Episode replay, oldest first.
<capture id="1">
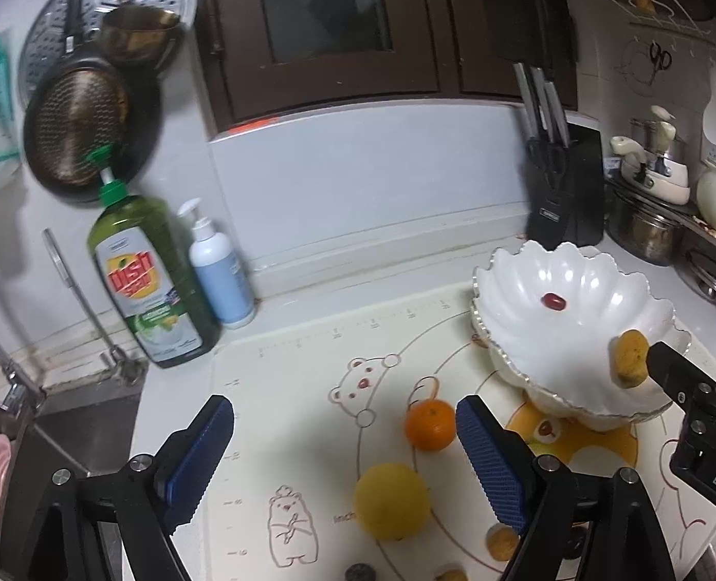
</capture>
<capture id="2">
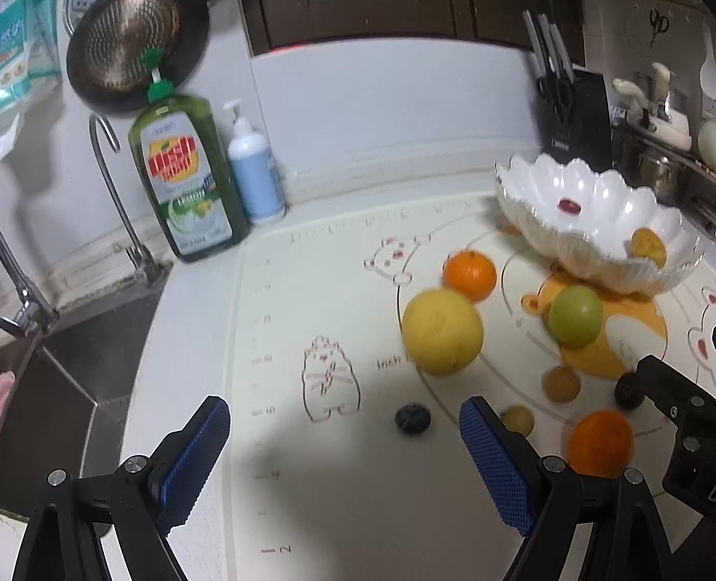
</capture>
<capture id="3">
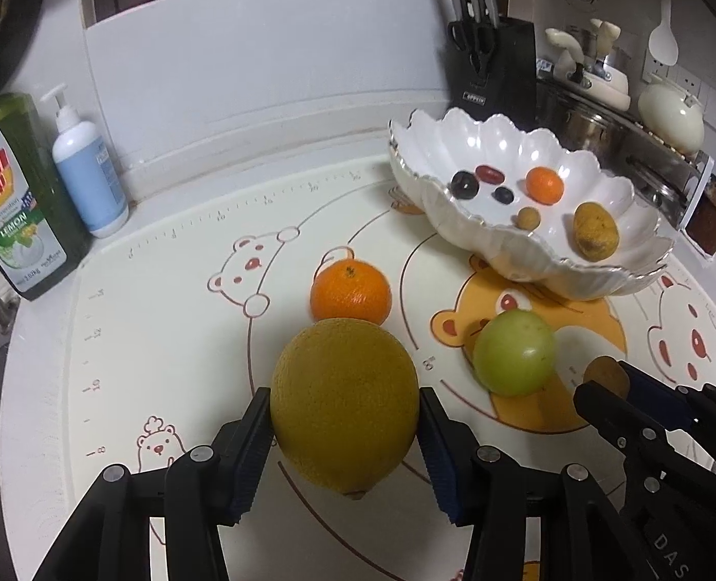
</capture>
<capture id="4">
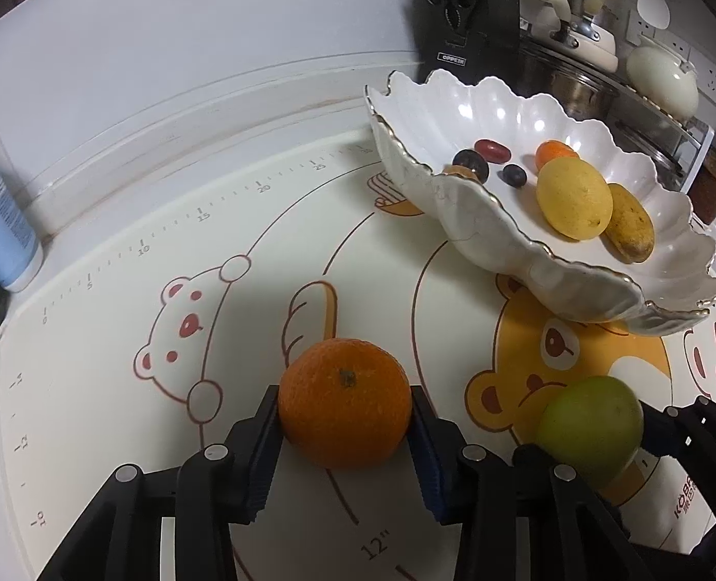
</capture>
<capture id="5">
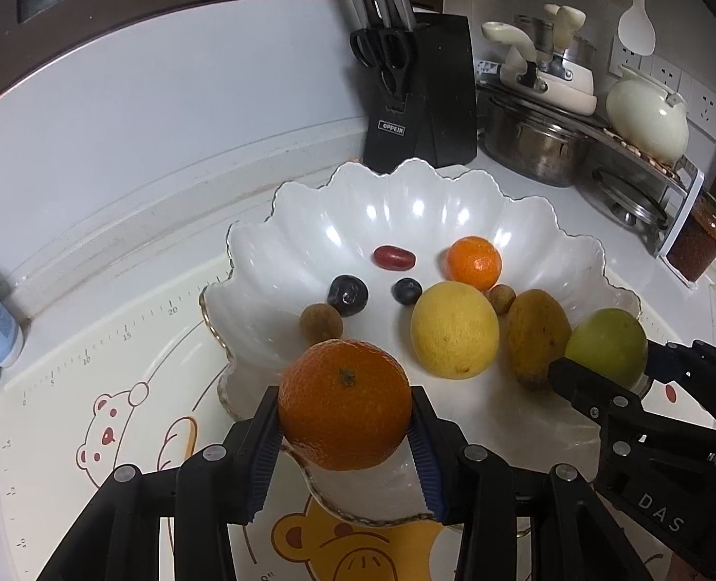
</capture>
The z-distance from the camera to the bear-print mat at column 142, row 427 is 16.4 cm.
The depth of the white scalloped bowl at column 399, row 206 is 27.3 cm.
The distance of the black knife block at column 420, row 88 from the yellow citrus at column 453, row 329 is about 28.6 cm.
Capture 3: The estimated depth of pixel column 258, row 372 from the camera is 17.1 cm.
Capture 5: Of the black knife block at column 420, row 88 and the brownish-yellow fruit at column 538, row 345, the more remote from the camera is the black knife block.
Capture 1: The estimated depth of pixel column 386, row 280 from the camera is 47.2 cm.
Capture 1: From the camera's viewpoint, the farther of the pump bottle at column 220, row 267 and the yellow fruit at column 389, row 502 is the pump bottle.
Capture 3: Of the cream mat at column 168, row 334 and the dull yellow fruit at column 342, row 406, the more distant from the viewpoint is the cream mat.
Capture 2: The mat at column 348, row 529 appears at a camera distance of 13.7 cm.
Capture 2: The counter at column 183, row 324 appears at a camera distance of 29.2 cm.
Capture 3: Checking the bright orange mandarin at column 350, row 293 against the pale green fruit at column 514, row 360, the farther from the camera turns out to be the bright orange mandarin.
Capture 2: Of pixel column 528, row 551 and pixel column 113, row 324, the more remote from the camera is pixel column 113, row 324.
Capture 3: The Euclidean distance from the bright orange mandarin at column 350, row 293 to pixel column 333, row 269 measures 1.8 cm.
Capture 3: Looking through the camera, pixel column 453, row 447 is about 7.9 cm away.
